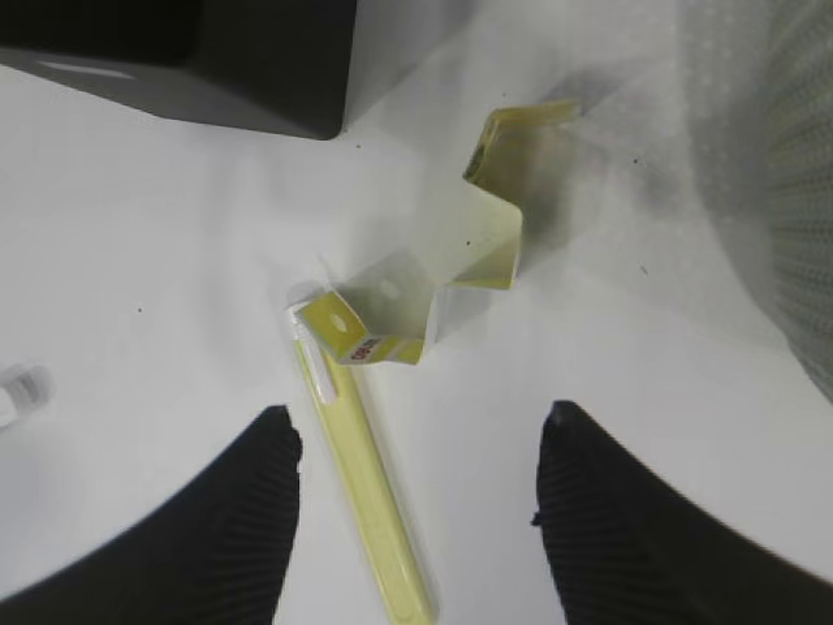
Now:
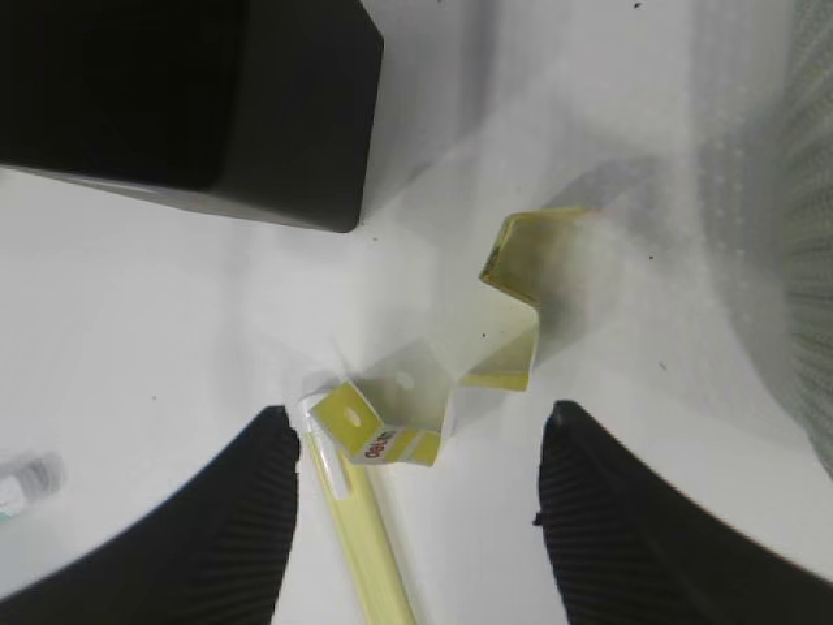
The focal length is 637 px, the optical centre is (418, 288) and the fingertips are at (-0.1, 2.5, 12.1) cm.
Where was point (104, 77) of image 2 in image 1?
out of view
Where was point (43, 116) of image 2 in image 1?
out of view
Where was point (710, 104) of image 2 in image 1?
[699, 3]
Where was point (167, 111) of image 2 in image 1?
out of view
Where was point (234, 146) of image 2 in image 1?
[209, 20]
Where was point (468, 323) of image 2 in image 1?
[451, 229]
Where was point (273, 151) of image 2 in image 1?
[251, 34]
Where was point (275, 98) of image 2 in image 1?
out of view
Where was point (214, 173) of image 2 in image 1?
[187, 48]
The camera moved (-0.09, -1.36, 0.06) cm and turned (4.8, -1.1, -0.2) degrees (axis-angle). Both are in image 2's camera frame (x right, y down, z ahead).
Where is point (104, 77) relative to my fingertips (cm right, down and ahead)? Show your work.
Same point in image 1: out of view, so can't triangulate
Estimated depth ~ 13.7 cm
Right of the camera = (x - centre x) * depth / focal length = (104 - 418) * 13.7 / 637 = -6.8 cm
Down from the camera = (y - centre y) * depth / focal length = (77 - 288) * 13.7 / 637 = -4.5 cm
Offset = (right, down, depth) - fingertips = (-6.8, -4.5, 13.7) - (-0.1, 2.5, 12.1) = (-6.7, -7.0, 1.6) cm
Would the fingertips close on that exact spot? no
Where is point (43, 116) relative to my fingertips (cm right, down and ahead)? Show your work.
Same point in image 1: out of view, so can't triangulate
Estimated depth ~ 14.0 cm
Right of the camera ~ -8.1 cm
Down from the camera ~ -3.7 cm
Offset = (right, down, depth) - fingertips = (-8.1, -3.7, 14.0) - (-0.1, 2.5, 12.1) = (-8.0, -6.2, 1.9) cm
Would the fingertips close on that exact spot? no
